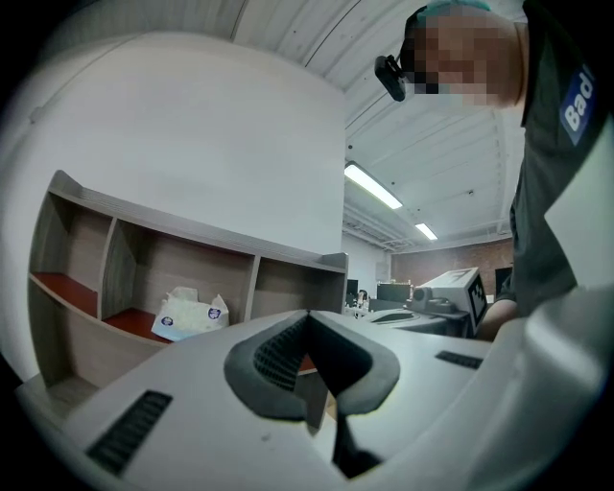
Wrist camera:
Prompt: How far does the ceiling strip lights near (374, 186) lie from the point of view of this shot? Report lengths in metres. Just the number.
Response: 1.66

